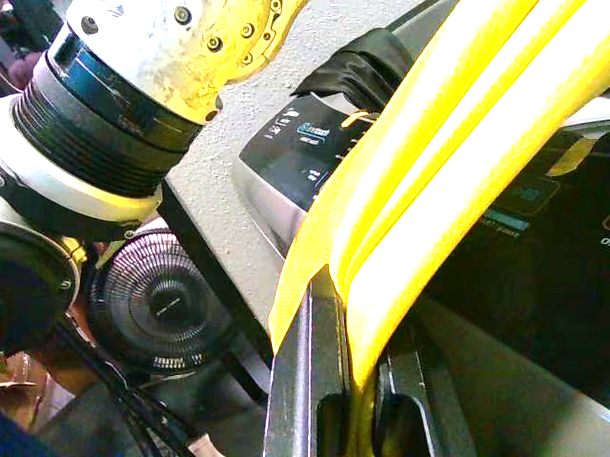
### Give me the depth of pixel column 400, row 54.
Approx. 14.9 inches.

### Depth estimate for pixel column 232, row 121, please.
Approx. 20.8 inches.

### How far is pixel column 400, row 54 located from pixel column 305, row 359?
Approx. 14.8 inches.

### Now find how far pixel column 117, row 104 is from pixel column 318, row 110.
Approx. 8.5 inches.

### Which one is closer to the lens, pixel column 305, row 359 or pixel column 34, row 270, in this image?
Pixel column 305, row 359.

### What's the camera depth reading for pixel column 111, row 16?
Approx. 5.3 inches.

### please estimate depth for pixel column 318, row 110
Approx. 13.3 inches.

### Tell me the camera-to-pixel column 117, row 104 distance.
Approx. 5.7 inches.

